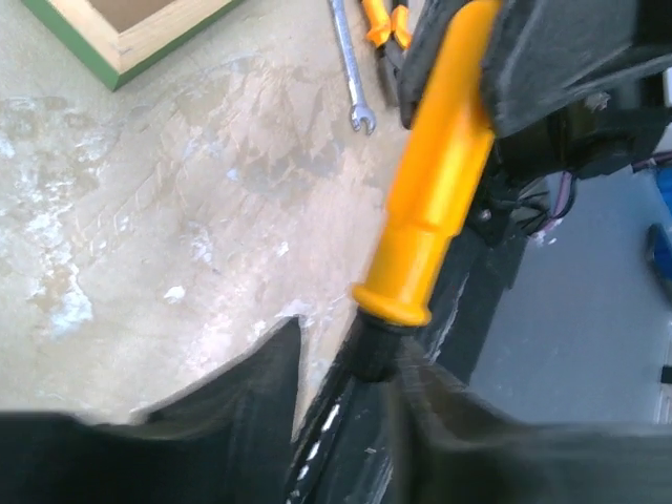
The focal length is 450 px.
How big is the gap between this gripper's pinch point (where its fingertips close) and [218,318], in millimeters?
127

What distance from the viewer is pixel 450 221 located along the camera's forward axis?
10.1 centimetres

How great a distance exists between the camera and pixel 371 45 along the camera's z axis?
0.35 metres

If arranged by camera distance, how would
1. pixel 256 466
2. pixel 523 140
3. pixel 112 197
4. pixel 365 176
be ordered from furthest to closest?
pixel 523 140, pixel 365 176, pixel 112 197, pixel 256 466

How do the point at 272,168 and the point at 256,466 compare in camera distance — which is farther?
the point at 272,168

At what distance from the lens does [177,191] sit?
0.25 metres

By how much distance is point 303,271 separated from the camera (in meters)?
0.29

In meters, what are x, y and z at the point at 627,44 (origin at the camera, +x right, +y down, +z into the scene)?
(0.079, -0.056, 0.116)

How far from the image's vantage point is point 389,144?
1.153ft

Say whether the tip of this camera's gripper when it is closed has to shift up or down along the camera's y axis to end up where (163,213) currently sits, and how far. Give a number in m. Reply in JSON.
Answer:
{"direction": "up", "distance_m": 0.046}

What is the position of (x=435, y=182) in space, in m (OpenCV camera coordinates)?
(0.022, -0.015, 0.098)

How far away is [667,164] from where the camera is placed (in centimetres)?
68.7

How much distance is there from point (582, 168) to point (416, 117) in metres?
0.31

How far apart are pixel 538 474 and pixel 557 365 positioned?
498 mm

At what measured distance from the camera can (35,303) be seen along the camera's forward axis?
8.16 inches

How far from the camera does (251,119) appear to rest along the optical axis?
0.28 meters

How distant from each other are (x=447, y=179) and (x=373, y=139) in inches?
10.00

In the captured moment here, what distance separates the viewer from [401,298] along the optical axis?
0.10m

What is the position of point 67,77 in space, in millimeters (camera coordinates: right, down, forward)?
(-129, -84, 225)

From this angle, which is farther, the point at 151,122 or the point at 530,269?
the point at 530,269

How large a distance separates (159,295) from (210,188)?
0.07 metres

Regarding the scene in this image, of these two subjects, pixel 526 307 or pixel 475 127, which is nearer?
pixel 475 127

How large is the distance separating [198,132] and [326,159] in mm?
87

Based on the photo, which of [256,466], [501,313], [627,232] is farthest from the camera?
[627,232]

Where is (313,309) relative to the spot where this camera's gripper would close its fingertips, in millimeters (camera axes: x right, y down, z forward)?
(-17, 11, 145)

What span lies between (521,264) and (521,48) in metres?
0.39

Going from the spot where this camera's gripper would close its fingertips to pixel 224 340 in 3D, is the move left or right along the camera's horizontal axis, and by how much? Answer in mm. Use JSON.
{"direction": "left", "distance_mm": 64}
